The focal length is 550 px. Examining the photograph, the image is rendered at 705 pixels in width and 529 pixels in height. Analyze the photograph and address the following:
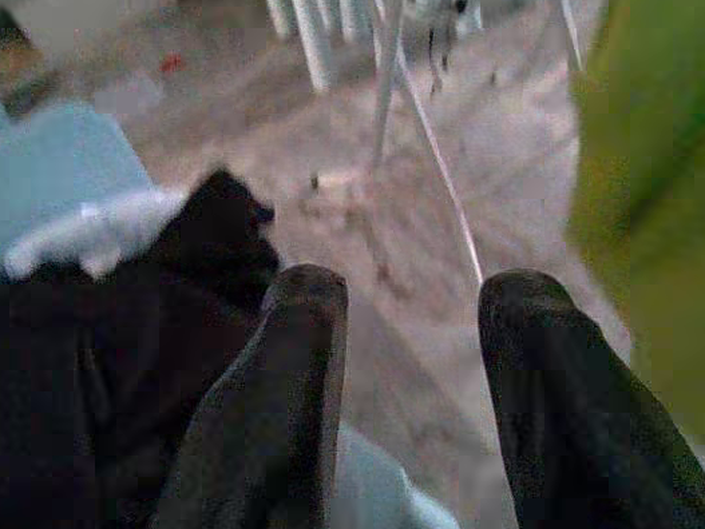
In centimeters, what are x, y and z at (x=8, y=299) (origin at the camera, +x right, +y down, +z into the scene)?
(-22.0, 2.3, 35.4)

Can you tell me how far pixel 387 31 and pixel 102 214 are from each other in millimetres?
505

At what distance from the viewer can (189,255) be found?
34.4 centimetres

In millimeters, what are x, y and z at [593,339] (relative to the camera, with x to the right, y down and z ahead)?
(32, 10, 71)

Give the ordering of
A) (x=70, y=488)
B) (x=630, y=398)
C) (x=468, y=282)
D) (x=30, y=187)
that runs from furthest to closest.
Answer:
(x=468, y=282) → (x=30, y=187) → (x=70, y=488) → (x=630, y=398)

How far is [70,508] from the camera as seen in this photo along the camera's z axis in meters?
0.245

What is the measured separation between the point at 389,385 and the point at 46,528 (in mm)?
714

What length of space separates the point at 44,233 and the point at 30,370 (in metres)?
0.187

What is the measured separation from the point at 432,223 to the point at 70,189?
2.460 ft

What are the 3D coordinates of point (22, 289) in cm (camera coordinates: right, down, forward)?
(-21.7, 1.6, 36.3)

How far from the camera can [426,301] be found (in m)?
1.001

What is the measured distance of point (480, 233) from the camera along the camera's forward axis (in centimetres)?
106.7

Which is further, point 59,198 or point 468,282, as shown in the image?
point 468,282

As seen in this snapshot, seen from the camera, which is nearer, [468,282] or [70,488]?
[70,488]

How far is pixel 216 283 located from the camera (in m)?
0.333

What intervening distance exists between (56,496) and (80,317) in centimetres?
9.9

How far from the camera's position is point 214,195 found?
363 mm

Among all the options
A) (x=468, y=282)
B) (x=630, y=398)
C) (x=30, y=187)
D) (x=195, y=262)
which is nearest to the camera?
(x=630, y=398)

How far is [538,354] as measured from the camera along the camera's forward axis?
0.234ft

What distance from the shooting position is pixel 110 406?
0.272m

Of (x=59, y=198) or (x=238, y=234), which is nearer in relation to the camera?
(x=238, y=234)

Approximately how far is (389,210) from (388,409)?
0.444m

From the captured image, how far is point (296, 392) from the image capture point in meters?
0.063
